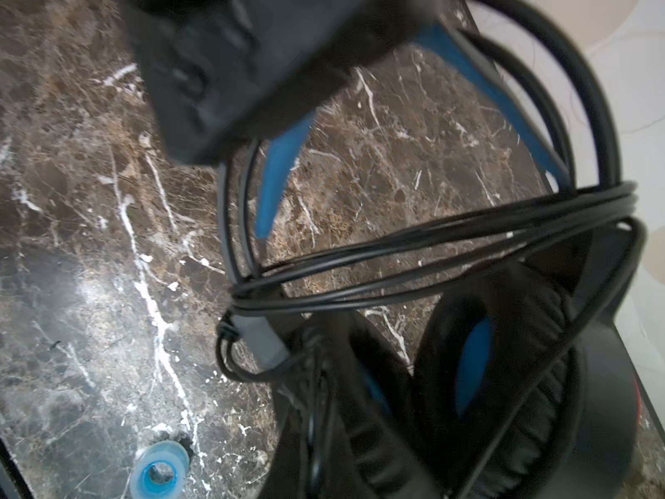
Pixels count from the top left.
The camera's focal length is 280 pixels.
Which of point <468, 167> and the bench at <43, 259> is the camera farther from?
point <468, 167>
Distance between point <101, 32> and the bench at <43, 259> please
[millimetres] Just the number.
232
Can you tell how far point <323, 436> is from the camera in millimetres? Just the number.
71
Give the depth of point <166, 200> relative to the camera. [millimetres] Just the number.
290
What depth does the camera see point <101, 32> at in millimetres? Just the number.
280
Is point <60, 258> more distant from the camera than 460 millimeters?
No
Is point <107, 167> less than 490 millimeters from the camera?
Yes
What depth does the camera see point <341, 140> at in millimetres? Just the number.
352
